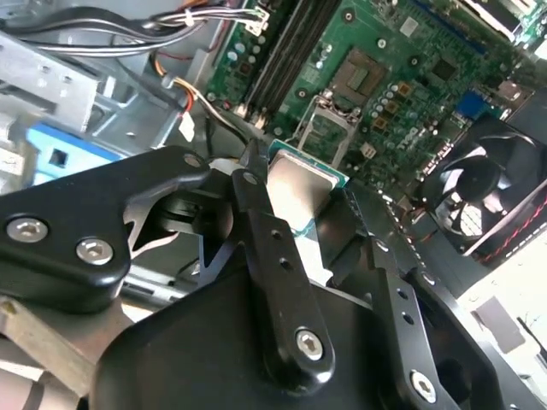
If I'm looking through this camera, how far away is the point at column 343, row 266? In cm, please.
12.8 cm

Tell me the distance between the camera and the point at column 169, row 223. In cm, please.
10.7 cm

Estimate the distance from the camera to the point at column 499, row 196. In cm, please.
25.0 cm

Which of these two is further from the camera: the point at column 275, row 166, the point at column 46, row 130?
the point at column 46, row 130

